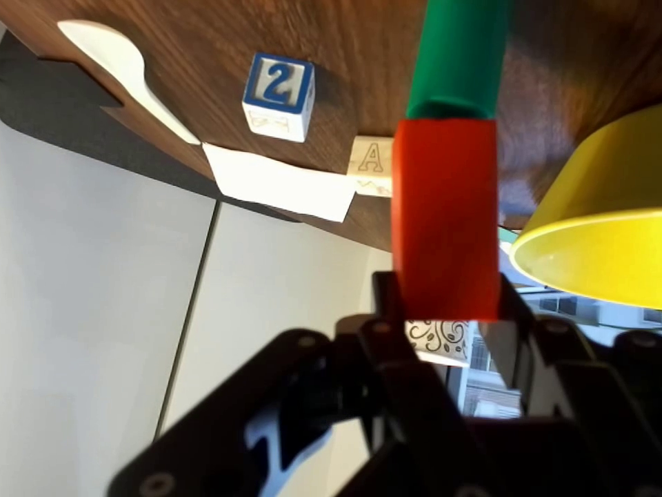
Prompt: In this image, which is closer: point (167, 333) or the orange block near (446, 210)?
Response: The orange block near (446, 210).

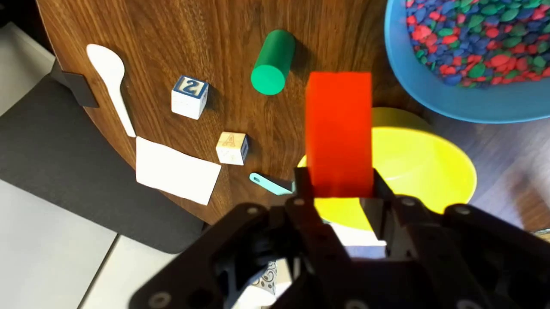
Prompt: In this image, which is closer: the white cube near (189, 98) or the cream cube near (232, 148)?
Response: The white cube.

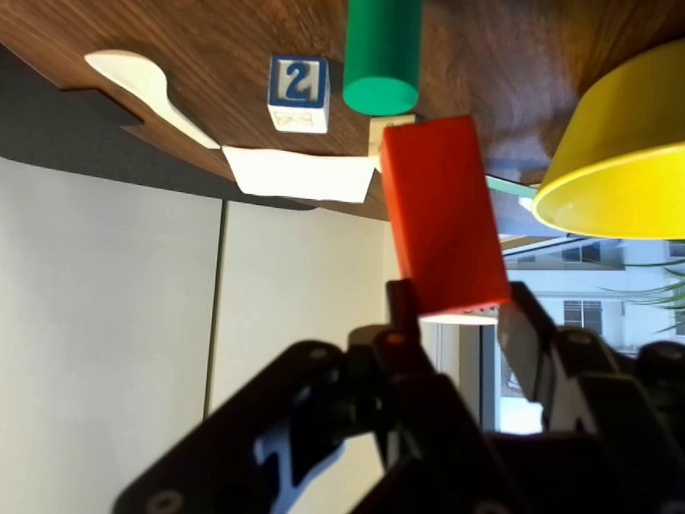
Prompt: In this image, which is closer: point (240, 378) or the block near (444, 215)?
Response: The block near (444, 215).

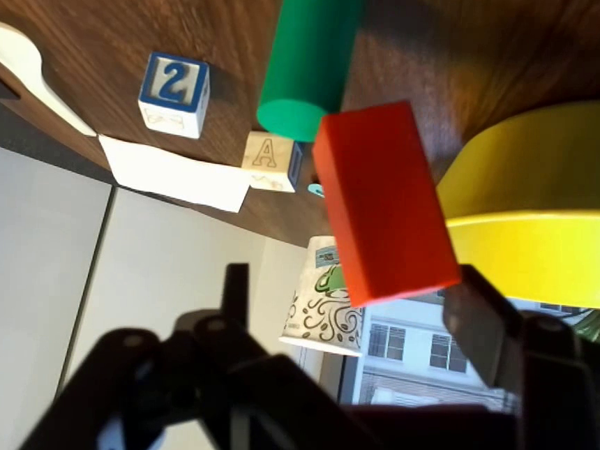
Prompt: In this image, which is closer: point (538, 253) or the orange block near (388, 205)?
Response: The orange block near (388, 205).

